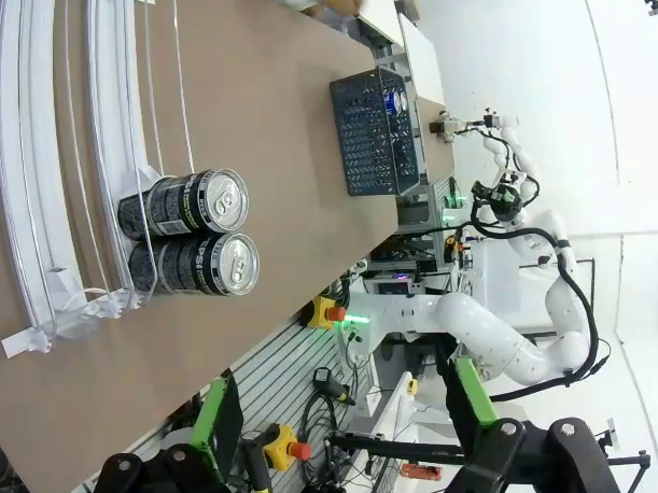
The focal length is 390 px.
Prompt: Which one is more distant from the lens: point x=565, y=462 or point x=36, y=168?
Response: point x=36, y=168

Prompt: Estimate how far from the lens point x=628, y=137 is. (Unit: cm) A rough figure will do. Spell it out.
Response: three hundred forty-three centimetres

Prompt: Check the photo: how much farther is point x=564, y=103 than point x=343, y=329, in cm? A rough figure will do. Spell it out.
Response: two hundred sixty-three centimetres

